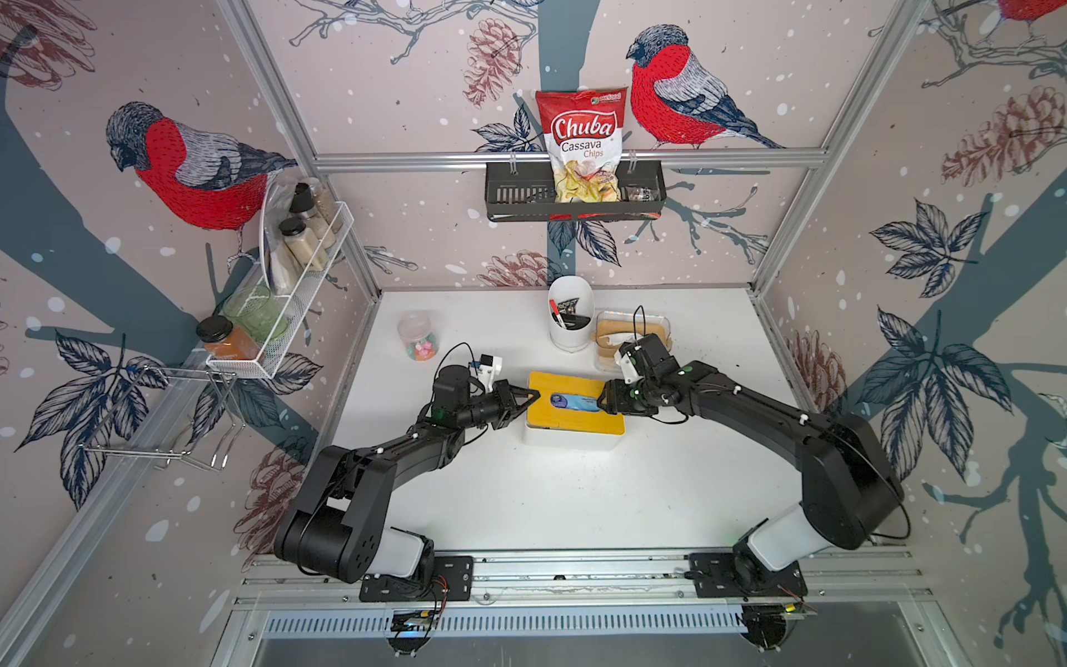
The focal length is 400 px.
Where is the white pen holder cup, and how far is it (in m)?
(571, 298), 1.054 m
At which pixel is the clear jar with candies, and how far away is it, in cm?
(419, 334), 100.6 cm
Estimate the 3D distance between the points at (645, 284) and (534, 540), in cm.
79.8
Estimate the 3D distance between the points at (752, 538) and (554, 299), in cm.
63.8
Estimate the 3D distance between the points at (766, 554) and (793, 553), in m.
0.061
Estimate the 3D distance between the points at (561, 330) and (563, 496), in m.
0.380
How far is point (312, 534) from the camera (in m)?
0.433
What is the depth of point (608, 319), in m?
1.053
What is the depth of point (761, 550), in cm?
62.8
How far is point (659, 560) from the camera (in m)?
0.780
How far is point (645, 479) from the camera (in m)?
0.872
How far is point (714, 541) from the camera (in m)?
0.795
